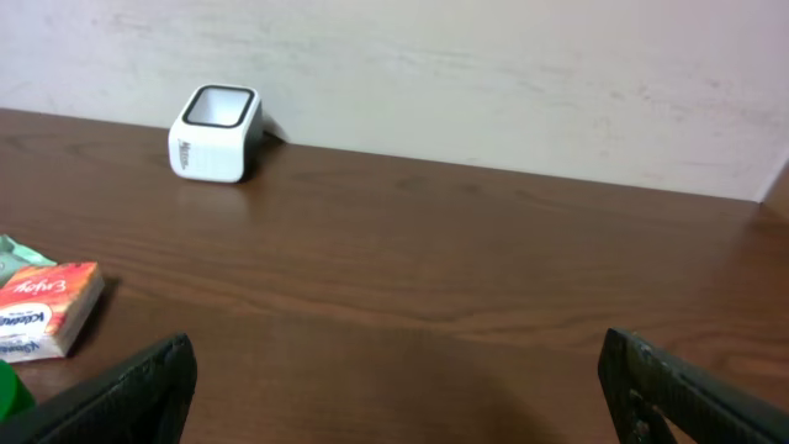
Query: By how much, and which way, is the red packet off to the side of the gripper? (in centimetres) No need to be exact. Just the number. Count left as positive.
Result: +23
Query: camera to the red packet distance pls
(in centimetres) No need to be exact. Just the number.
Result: 27
